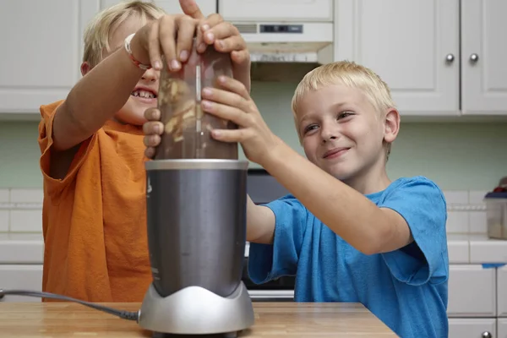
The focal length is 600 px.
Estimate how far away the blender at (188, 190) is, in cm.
57.2
